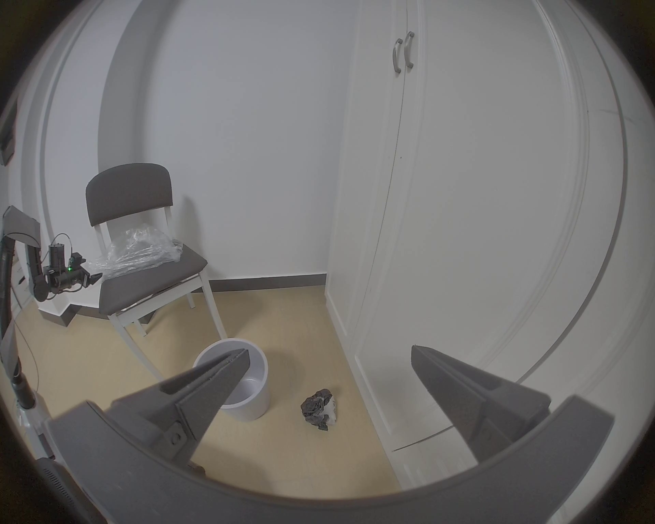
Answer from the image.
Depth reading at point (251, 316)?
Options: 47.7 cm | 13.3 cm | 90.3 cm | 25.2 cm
90.3 cm
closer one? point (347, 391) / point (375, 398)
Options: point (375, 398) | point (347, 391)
point (375, 398)
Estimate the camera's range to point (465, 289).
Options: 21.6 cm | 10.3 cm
21.6 cm
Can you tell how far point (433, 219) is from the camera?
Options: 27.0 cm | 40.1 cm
27.0 cm
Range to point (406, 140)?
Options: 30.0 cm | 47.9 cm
30.0 cm
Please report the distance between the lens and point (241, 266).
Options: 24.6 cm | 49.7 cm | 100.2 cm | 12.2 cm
100.2 cm
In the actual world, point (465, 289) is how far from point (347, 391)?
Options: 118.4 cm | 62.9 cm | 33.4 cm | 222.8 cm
62.9 cm
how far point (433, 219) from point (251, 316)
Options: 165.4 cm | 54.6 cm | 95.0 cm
95.0 cm
